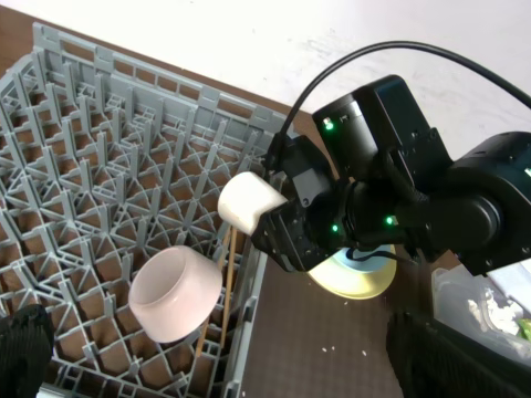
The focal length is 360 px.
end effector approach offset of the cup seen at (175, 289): 241 millimeters.
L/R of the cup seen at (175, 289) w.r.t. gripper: Left.
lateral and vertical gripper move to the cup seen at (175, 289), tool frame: Left: 44 millimeters; down: 190 millimeters.
